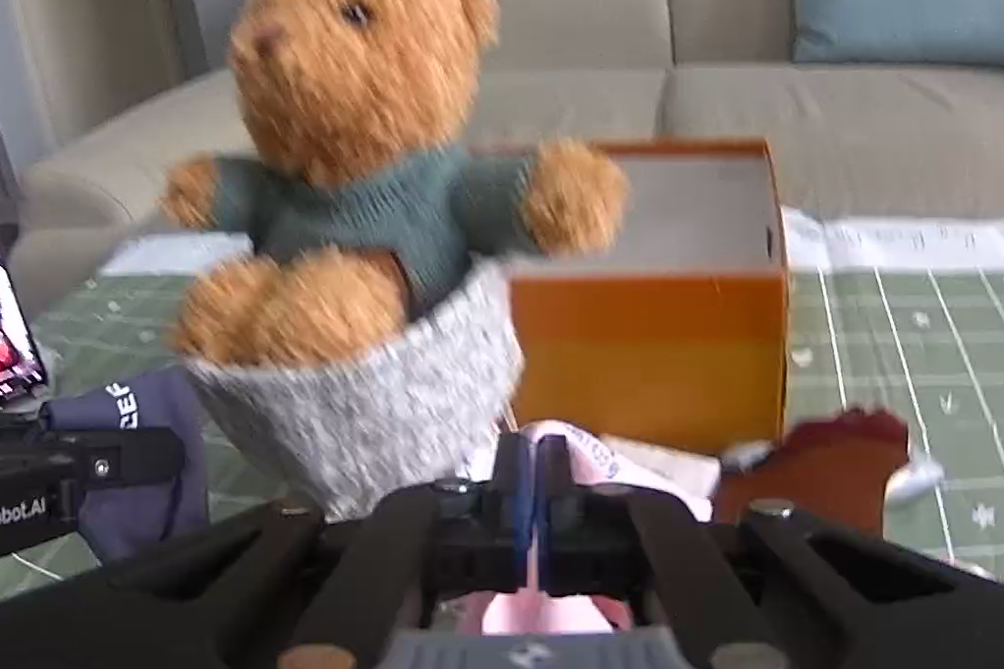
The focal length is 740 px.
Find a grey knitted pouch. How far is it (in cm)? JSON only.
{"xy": [368, 413], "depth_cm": 25.1}
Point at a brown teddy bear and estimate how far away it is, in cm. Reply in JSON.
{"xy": [361, 109], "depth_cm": 26.7}
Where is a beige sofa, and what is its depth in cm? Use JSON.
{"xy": [940, 125], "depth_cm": 78.3}
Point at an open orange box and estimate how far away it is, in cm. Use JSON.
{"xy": [664, 344], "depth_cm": 36.2}
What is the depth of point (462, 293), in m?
0.27
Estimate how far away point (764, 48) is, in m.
1.20
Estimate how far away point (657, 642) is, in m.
0.06
